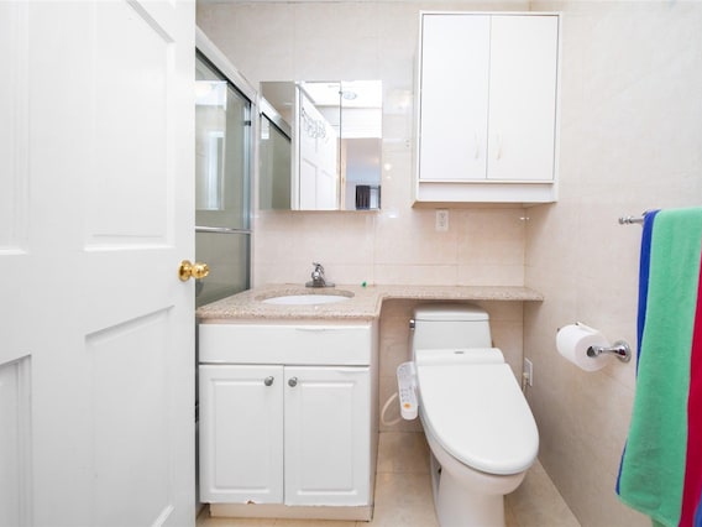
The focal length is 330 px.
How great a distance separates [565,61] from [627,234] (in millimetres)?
847

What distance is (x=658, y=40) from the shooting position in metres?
0.87

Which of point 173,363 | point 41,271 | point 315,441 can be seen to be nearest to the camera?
point 41,271

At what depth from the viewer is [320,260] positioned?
185 cm

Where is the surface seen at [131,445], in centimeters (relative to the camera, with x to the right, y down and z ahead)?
(-50, 41, 77)

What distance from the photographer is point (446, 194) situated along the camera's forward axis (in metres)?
1.50

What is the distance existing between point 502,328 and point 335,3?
1.99m

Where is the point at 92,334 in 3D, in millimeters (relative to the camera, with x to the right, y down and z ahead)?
(-499, 137, 660)

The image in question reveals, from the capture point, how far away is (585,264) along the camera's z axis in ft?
3.90

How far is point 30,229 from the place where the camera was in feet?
1.77

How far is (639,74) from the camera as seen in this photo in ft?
3.08

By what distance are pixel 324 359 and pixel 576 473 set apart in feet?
3.53

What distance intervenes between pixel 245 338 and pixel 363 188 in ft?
3.21

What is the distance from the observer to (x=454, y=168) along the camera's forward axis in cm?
146

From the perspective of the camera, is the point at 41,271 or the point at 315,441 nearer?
the point at 41,271

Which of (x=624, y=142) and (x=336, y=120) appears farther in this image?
(x=336, y=120)

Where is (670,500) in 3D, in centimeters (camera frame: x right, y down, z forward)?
(65, 48, 64)

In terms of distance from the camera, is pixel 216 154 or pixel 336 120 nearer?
pixel 216 154

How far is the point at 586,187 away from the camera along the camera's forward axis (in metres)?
1.20

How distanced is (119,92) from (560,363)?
1.72 meters

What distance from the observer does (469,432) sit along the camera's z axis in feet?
3.48

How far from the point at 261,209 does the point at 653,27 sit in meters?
1.68

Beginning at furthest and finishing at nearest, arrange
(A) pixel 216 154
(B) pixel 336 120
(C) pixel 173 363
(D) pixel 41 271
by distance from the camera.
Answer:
(B) pixel 336 120 → (A) pixel 216 154 → (C) pixel 173 363 → (D) pixel 41 271
